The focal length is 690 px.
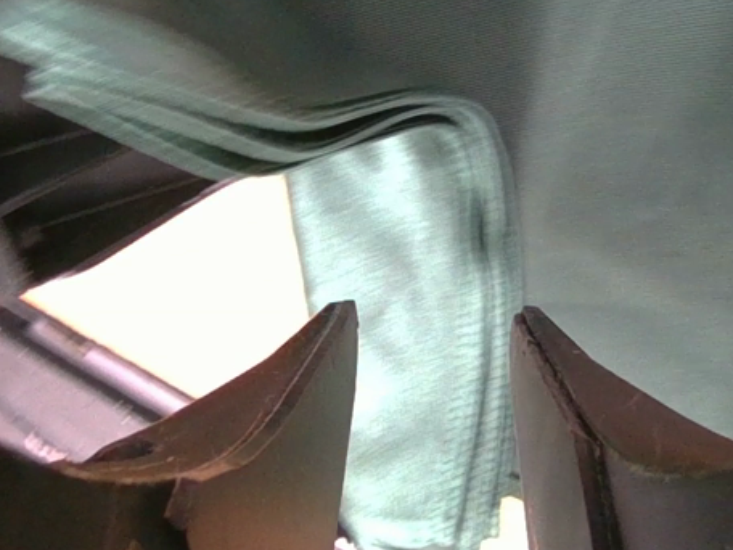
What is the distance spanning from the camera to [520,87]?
0.157 meters

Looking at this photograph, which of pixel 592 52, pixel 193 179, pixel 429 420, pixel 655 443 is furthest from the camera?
pixel 429 420

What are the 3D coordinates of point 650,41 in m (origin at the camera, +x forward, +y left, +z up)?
(0.137, -0.059, 0.049)

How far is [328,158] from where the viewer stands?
0.644 ft

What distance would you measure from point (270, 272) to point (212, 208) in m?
0.029

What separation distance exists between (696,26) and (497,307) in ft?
0.294

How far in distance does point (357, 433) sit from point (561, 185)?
0.417ft

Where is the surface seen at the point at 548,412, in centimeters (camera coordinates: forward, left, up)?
(9.0, -2.4, -1.8)

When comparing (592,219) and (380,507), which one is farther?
(380,507)

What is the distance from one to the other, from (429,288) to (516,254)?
0.100ft

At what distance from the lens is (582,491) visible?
6.9cm

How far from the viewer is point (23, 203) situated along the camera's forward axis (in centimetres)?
14.0

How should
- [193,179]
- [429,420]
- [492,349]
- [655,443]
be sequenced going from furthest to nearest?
1. [429,420]
2. [492,349]
3. [193,179]
4. [655,443]

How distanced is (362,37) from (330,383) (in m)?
0.095

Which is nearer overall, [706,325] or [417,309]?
[706,325]

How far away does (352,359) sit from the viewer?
141mm

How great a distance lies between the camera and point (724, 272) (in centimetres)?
15.4

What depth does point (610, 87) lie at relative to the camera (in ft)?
0.480

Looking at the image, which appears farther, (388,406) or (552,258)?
(388,406)

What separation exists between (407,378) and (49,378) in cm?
22.2

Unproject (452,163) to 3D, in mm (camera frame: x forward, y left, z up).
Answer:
(176, -22, 29)

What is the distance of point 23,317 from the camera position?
1.186 feet

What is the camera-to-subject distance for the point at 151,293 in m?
0.281
